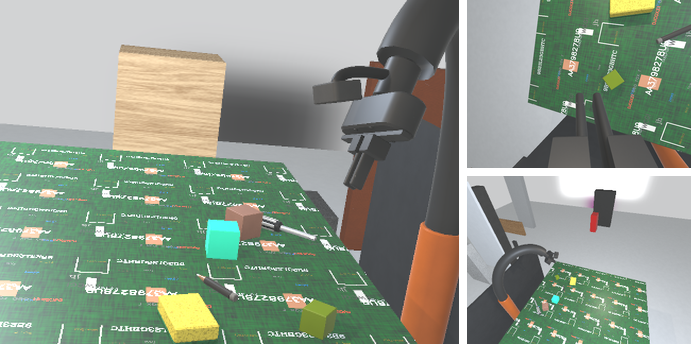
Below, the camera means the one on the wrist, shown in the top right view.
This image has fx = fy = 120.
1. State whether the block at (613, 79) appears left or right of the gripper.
right
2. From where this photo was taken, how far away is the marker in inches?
approximately 9.3 inches
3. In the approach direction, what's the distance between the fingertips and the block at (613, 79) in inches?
approximately 5.6 inches
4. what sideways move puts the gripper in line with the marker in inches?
right 7.6 inches
